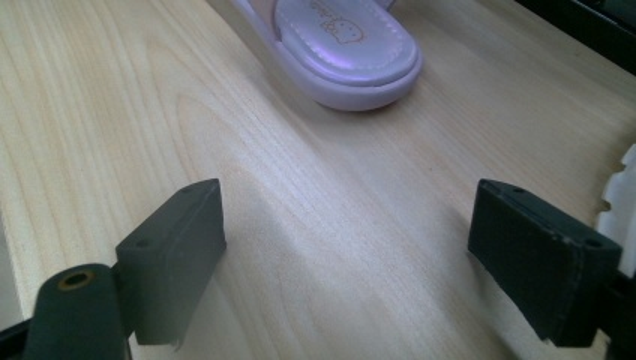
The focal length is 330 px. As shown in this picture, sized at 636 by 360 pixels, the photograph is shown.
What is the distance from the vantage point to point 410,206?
10.9 cm

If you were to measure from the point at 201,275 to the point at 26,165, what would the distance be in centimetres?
9.5

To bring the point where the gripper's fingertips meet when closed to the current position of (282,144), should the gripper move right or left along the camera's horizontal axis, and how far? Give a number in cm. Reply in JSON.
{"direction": "left", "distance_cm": 2.2}

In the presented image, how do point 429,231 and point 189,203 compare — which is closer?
point 189,203

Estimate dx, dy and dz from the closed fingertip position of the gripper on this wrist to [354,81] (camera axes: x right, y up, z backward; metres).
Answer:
(0.004, 0.041, -0.003)

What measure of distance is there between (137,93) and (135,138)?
0.024 metres

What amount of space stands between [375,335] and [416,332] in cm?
1.1

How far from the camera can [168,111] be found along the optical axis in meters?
0.131

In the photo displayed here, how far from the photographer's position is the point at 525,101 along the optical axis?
13.0cm

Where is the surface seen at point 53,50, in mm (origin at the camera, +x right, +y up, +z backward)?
(-122, 60, -150)

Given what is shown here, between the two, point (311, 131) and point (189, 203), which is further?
point (311, 131)

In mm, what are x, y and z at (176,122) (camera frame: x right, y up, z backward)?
(-56, 23, -129)

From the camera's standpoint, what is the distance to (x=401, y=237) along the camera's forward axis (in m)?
0.104

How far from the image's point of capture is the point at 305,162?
119 mm

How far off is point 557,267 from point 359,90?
0.263ft

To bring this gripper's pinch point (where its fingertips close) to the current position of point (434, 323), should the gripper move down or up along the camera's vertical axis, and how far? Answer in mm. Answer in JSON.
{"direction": "down", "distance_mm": 34}

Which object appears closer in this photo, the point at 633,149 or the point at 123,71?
the point at 633,149

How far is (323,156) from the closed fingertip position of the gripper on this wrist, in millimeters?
18

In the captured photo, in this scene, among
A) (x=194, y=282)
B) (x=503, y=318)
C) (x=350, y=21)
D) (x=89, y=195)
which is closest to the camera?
(x=194, y=282)

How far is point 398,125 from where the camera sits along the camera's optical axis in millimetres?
126

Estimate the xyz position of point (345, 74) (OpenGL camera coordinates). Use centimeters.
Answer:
(1.0, 3.8, -11.6)

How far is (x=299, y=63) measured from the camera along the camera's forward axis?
126 millimetres

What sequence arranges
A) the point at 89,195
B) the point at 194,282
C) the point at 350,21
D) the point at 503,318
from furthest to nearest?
the point at 350,21 → the point at 89,195 → the point at 503,318 → the point at 194,282

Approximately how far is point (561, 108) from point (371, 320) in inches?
4.40

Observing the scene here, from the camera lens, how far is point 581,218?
0.346 feet

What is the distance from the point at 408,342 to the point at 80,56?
17.7cm

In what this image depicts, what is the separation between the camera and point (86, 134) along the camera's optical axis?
126mm
